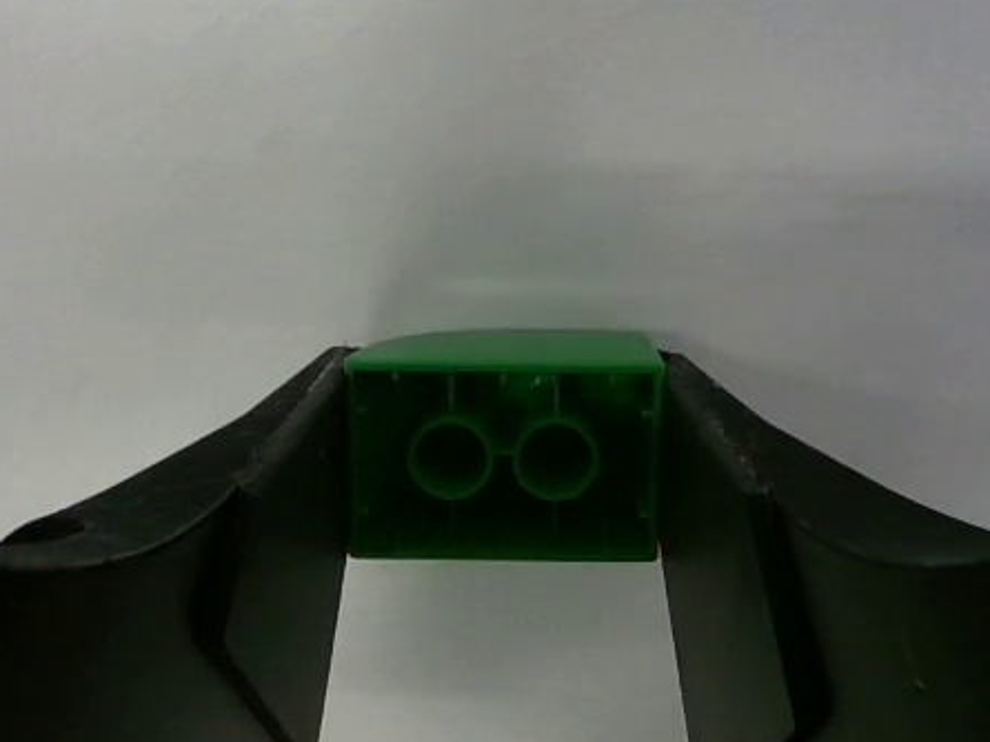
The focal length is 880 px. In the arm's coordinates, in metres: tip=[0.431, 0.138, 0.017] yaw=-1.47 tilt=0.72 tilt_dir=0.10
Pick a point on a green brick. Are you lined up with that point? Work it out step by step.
Green brick: at (502, 445)
Where the gripper would land, going straight down: (503, 369)
Offset right in the image: about 0.000 m
Offset up in the image: about -0.005 m
Image right, in the arm's axes = (cos(yaw), sin(yaw)) = (cos(-1.47), sin(-1.47)) = (0.101, -0.995)
Image up, in the arm's axes = (-sin(yaw), cos(yaw)) = (0.995, 0.101)
Move = offset right * image right + offset up * image up = 0.000 * (0.101, -0.995) + (-0.005) * (0.995, 0.101) = (-0.005, -0.001) m
Target = tip + move = (0.431, 0.138) + (-0.005, -0.001) = (0.426, 0.137) m
Length of the move = sqrt((-0.005)^2 + (-0.001)^2) = 0.005 m
Lined up (within 0.02 m)? 0.005 < 0.02, so yes
